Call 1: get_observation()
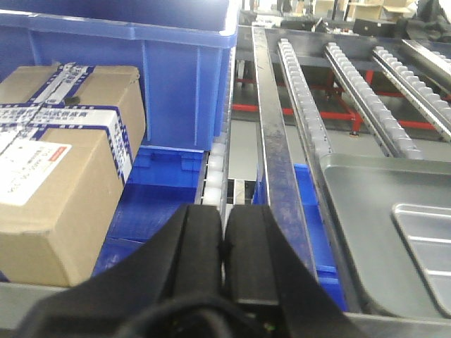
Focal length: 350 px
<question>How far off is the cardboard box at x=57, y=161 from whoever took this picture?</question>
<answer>277 mm</answer>
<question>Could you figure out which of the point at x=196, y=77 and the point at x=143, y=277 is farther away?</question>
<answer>The point at x=196, y=77</answer>
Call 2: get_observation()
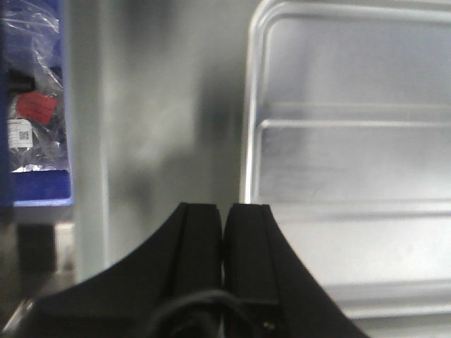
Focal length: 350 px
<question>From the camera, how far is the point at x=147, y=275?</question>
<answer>73 mm</answer>
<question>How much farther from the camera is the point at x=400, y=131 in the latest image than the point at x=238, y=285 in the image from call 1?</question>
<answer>78 mm</answer>
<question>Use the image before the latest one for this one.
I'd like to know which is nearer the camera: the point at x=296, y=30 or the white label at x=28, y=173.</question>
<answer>The white label at x=28, y=173</answer>
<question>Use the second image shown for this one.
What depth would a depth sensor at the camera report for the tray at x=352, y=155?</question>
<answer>155 mm</answer>
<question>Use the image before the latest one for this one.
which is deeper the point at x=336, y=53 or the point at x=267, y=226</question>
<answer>The point at x=336, y=53</answer>
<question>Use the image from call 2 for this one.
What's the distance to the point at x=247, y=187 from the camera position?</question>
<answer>150 mm</answer>
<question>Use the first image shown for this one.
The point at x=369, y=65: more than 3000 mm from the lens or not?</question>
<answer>No</answer>
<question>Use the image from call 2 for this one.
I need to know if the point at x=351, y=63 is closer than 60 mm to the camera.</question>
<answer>No</answer>
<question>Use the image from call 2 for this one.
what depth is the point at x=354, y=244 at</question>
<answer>165 mm</answer>
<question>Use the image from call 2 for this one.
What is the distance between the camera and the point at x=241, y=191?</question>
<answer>153 mm</answer>
